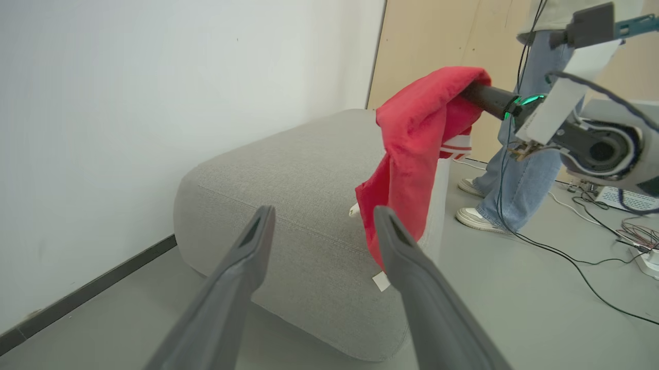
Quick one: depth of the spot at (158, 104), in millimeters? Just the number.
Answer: 627
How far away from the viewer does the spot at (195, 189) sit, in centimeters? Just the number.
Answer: 50.9
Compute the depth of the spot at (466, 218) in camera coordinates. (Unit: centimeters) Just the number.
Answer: 111.3
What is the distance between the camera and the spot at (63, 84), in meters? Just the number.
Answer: 0.451
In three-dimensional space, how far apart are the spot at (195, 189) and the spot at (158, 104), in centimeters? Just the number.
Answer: 30.1
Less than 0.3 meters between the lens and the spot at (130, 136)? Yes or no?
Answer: no
